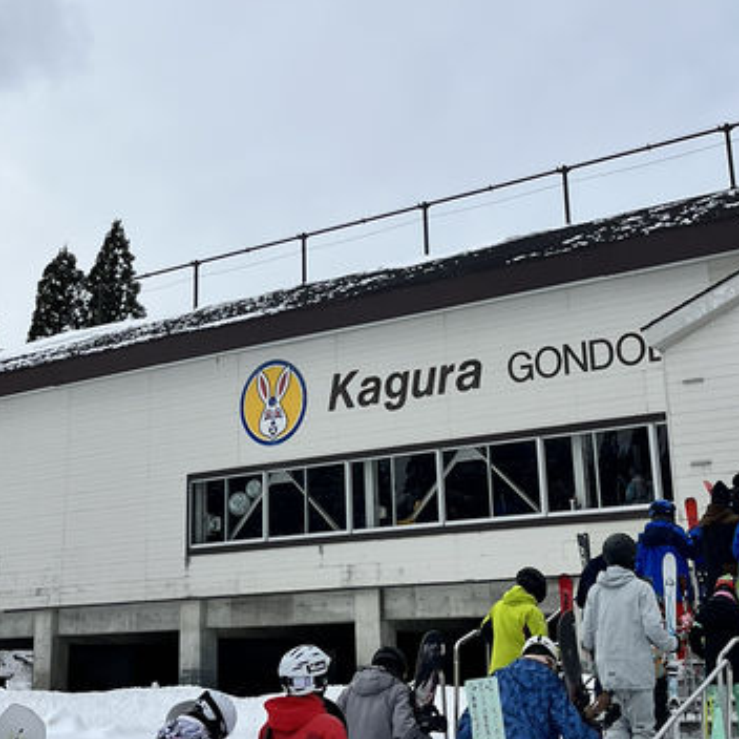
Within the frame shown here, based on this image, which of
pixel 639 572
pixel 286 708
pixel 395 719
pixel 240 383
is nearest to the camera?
pixel 286 708

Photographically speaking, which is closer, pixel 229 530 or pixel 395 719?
pixel 395 719

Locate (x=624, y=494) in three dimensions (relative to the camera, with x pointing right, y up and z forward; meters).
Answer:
(3.38, -1.64, 17.26)

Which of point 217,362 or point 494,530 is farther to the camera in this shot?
point 217,362

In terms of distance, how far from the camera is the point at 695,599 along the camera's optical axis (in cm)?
1125

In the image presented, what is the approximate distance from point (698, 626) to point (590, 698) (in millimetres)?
1026

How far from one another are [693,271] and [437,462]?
4.66 metres

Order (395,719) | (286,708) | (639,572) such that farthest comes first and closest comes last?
(639,572), (395,719), (286,708)

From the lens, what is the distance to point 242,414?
69.6 ft

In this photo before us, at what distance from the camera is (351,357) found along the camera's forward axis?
20.1 m

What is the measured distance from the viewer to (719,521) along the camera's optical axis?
10.9 m

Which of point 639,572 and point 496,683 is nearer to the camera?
point 496,683

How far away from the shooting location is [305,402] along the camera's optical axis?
20500 millimetres

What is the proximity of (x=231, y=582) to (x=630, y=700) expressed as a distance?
13238 millimetres

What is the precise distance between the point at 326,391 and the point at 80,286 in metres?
34.1

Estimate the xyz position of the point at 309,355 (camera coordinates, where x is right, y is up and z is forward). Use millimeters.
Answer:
(-969, 226, 20549)

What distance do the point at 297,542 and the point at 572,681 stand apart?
11495 millimetres

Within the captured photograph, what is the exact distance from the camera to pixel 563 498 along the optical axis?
58.4 ft

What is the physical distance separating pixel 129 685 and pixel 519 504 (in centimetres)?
1033

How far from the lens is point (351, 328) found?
20.1 m

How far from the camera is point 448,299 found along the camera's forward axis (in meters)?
19.1

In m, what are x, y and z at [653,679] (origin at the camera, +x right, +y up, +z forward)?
(1.77, -1.92, 8.23)

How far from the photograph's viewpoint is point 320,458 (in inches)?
793
